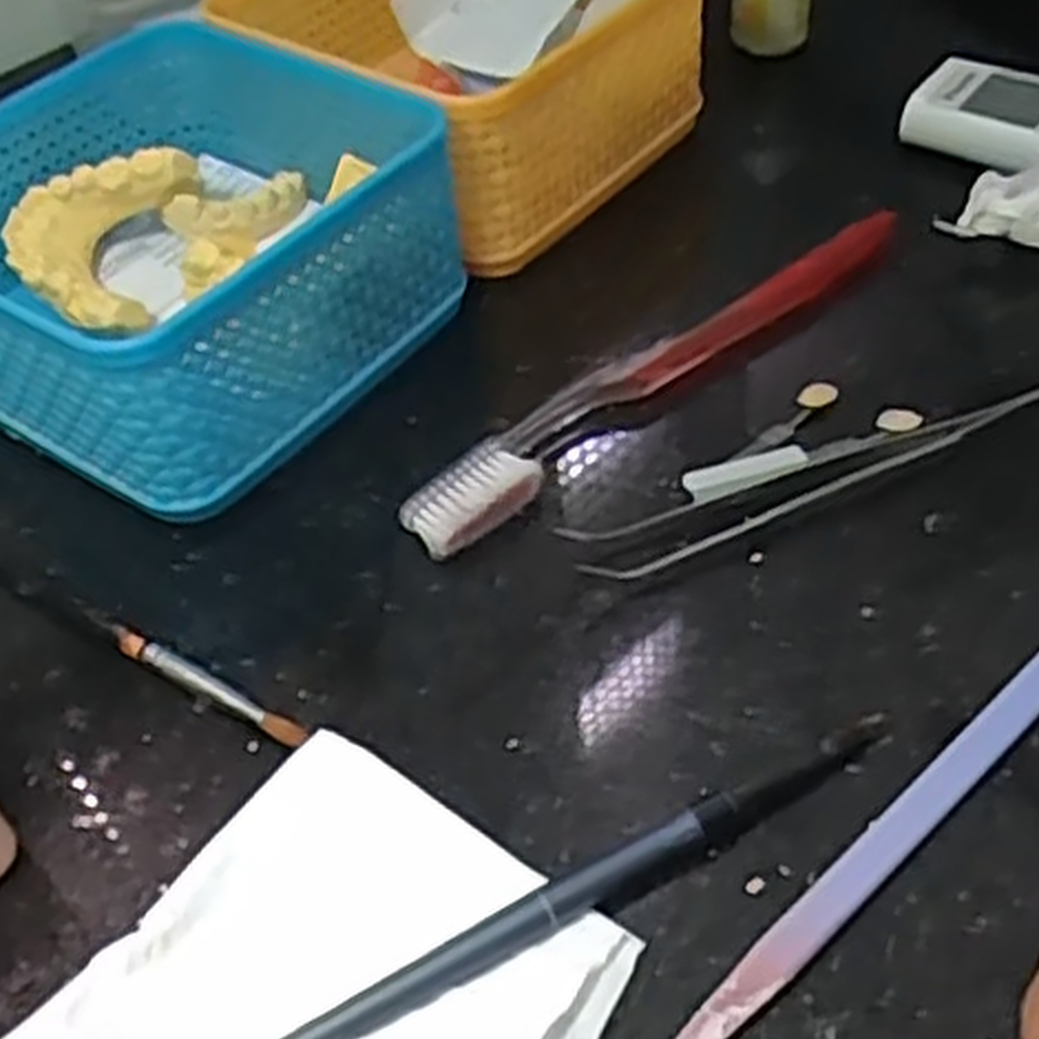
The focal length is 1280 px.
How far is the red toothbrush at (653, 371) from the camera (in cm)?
37.0
